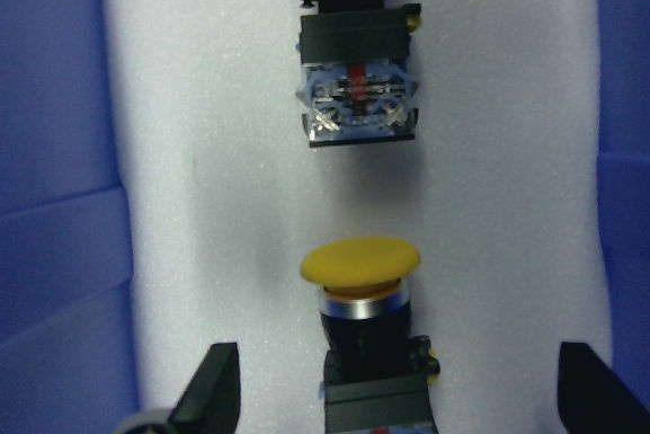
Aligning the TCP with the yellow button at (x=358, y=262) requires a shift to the left.
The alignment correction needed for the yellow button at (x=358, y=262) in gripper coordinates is 1.4 cm to the left and 2.6 cm up.
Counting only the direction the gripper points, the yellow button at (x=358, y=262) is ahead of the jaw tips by 0.8 cm.
